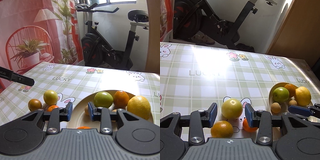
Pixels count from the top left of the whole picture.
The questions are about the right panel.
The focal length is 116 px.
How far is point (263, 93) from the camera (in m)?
0.324
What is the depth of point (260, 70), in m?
0.396
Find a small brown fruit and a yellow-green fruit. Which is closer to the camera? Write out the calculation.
Small brown fruit: pixel (275, 107), depth ≈ 26.9 cm
Yellow-green fruit: pixel (232, 108), depth ≈ 22.1 cm
Depths: 22.1 < 26.9
Answer: yellow-green fruit
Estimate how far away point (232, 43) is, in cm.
103.3
